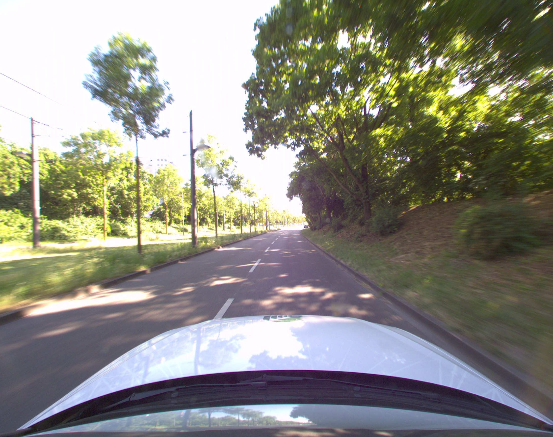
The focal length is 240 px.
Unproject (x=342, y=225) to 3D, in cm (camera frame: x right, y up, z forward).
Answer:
(544, -53, 1959)

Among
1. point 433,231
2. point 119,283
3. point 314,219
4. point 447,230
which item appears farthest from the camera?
point 314,219

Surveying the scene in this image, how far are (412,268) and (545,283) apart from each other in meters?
2.68

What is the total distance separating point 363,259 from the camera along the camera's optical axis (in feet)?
26.4

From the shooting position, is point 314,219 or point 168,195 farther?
point 314,219

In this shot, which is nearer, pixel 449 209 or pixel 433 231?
pixel 433 231

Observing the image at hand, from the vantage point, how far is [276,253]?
1301 centimetres

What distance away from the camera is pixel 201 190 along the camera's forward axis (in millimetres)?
38511

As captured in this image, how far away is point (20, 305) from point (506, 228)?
914 centimetres

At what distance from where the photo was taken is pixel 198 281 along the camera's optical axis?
21.5ft

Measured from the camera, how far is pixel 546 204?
18.5 ft

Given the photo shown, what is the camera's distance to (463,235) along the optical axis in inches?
208

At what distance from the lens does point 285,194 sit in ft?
125

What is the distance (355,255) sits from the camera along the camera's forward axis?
9090mm

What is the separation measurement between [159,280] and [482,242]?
7.89 m

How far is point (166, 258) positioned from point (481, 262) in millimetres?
10030

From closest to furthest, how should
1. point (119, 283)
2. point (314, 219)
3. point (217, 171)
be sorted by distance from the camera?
point (119, 283), point (217, 171), point (314, 219)

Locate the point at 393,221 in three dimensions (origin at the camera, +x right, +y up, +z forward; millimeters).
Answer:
(5312, -129, 10788)

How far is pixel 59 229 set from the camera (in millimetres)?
26235

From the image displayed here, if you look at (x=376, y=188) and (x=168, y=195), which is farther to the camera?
(x=168, y=195)

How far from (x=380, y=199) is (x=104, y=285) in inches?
742

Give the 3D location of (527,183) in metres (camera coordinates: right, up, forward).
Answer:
(8.62, 1.18, 8.14)

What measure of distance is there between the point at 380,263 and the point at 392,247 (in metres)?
2.27
